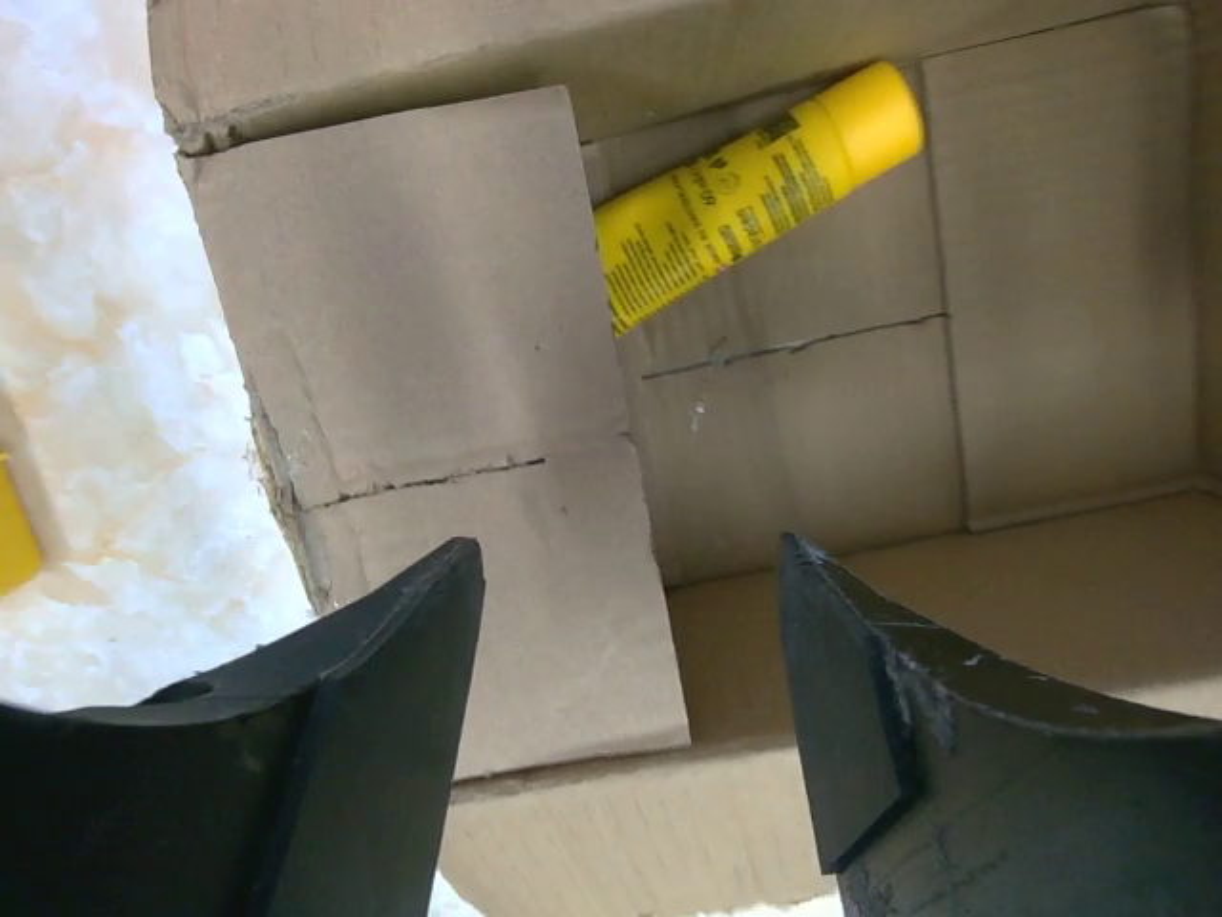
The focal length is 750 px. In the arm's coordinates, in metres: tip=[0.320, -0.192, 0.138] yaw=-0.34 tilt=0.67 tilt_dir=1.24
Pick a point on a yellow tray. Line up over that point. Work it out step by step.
Yellow tray: at (20, 545)
Where the gripper would land: (627, 529)
Error right in the picture ≈ -0.230 m
Error up in the picture ≈ -0.036 m
Picture right, in the arm's axes = (cos(yaw), sin(yaw)) = (cos(-0.34), sin(-0.34)) = (0.943, -0.333)
Picture up, in the arm's axes = (-sin(yaw), cos(yaw)) = (0.333, 0.943)
Move = error right · picture right + error up · picture up = -0.230 · (0.943, -0.333) + (-0.036) · (0.333, 0.943) = (-0.229, 0.043) m
New position = tip + move = (0.320, -0.192) + (-0.229, 0.043) = (0.091, -0.149) m
Length of the move = √((-0.229)² + 0.043²) = 0.233 m
Lined up before the move (within 0.02 m)? 0.233 ≥ 0.02, so no
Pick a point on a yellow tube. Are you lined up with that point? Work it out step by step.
Yellow tube: at (694, 220)
Where the gripper would land: (627, 529)
Error right in the picture ≈ 0.019 m
Error up in the picture ≈ 0.073 m
Picture right, in the arm's axes = (cos(yaw), sin(yaw)) = (cos(-0.34), sin(-0.34)) = (0.943, -0.333)
Picture up, in the arm's axes = (-sin(yaw), cos(yaw)) = (0.333, 0.943)
Move = error right · picture right + error up · picture up = 0.019 · (0.943, -0.333) + 0.073 · (0.333, 0.943) = (0.042, 0.063) m
New position = tip + move = (0.320, -0.192) + (0.042, 0.063) = (0.362, -0.129) m
Length of the move = √(0.042² + 0.063²) = 0.076 m
Lined up (within 0.02 m)? 0.076 ≥ 0.02, so no
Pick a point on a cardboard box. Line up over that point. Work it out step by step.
Cardboard box: at (957, 383)
Where the gripper would land: (627, 529)
Error right in the picture ≈ 0.111 m
Error up in the picture ≈ 0.022 m
Picture right, in the arm's axes = (cos(yaw), sin(yaw)) = (cos(-0.34), sin(-0.34)) = (0.943, -0.333)
Picture up, in the arm's axes = (-sin(yaw), cos(yaw)) = (0.333, 0.943)
Move = error right · picture right + error up · picture up = 0.111 · (0.943, -0.333) + 0.022 · (0.333, 0.943) = (0.112, -0.016) m
New position = tip + move = (0.320, -0.192) + (0.112, -0.016) = (0.432, -0.208) m
Length of the move = √(0.112² + (-0.016)²) = 0.113 m
Lined up before the move (within 0.02 m)? 0.113 ≥ 0.02, so no
